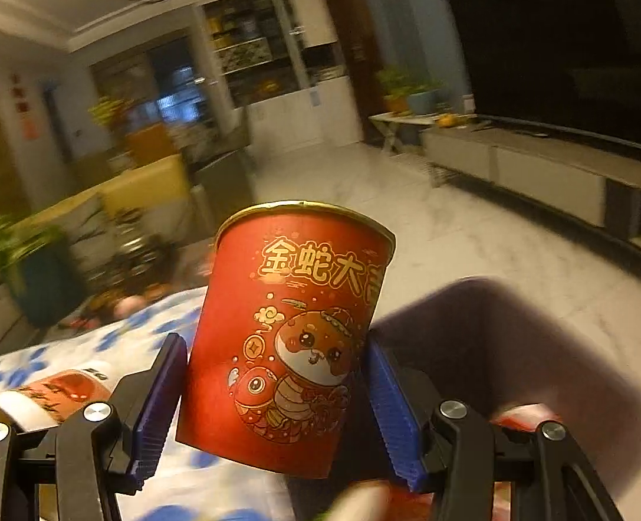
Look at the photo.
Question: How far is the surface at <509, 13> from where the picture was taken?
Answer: 49.5 inches

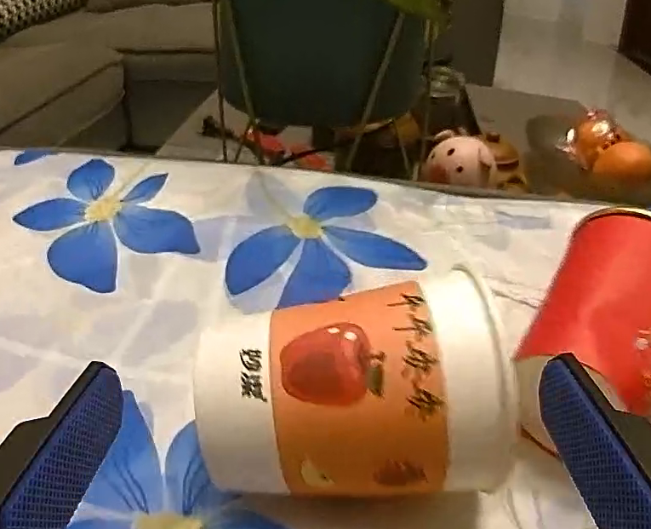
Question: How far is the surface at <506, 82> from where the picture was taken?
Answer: 91.6 inches

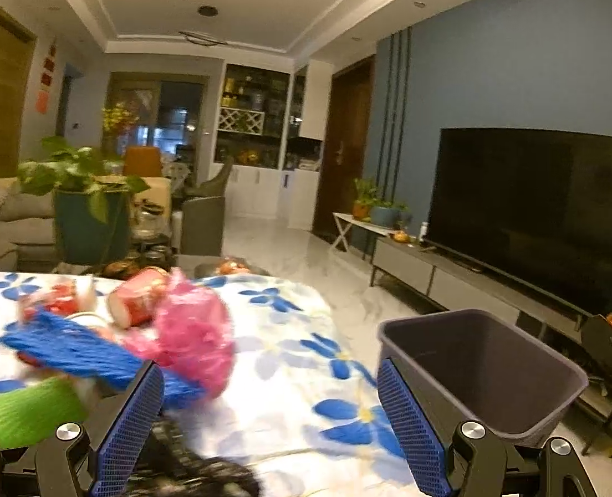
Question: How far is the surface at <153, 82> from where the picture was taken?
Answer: 166.8 inches

